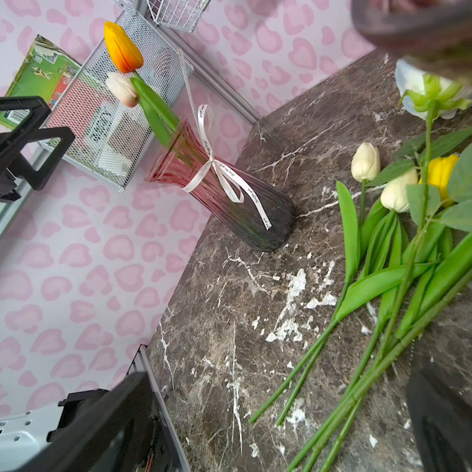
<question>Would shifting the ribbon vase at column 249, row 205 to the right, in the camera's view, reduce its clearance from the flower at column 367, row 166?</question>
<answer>yes</answer>
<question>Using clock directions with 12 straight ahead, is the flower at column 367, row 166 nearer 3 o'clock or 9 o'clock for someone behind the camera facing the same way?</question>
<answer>3 o'clock</answer>
